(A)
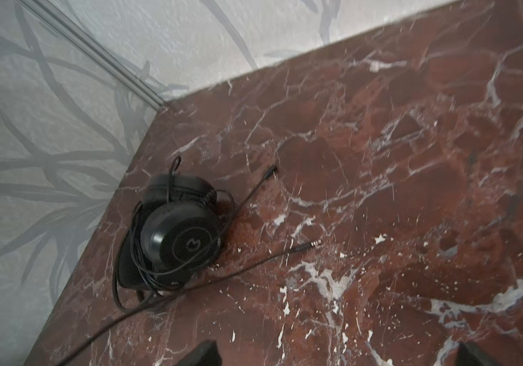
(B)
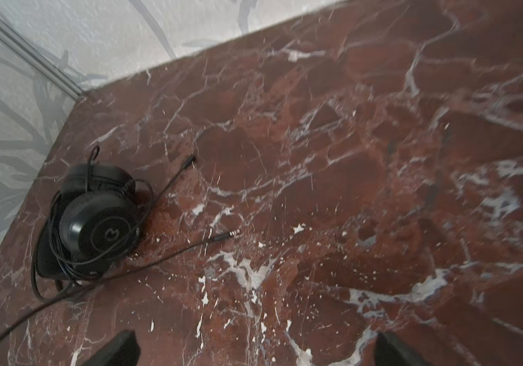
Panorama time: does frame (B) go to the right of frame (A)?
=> Yes.
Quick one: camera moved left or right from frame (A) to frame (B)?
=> Right.
